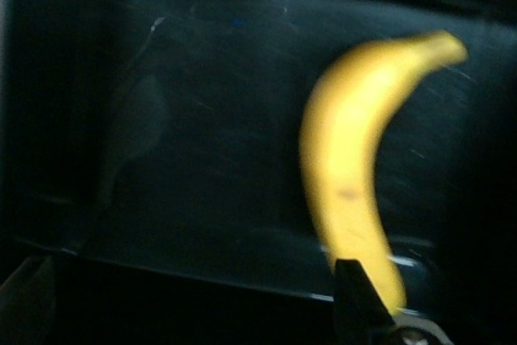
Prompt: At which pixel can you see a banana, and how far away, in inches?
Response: (355, 160), 11.0 inches

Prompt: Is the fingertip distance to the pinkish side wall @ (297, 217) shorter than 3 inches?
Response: The camera can't see the pinkish side wall from here.

